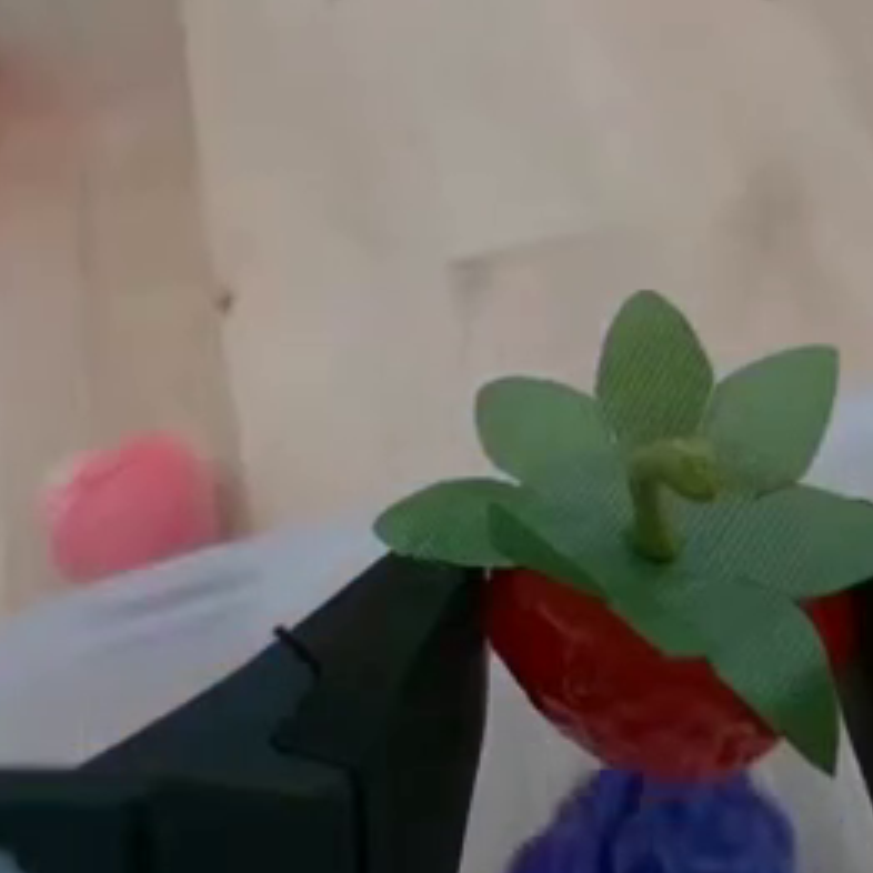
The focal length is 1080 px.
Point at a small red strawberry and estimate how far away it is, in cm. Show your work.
Pixel: (674, 561)
Opposite edges: (552, 385), (835, 694)
Size in the image = √((835 - 552)² + (694 - 385)²) = 419 px
Physical size ≈ 3.5 cm
Depth = focal length × physical size / size in the image = 1080 × 3.5 / 419 = 9.0 cm
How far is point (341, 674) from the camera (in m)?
0.068
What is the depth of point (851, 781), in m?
0.172
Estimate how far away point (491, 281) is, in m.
0.218
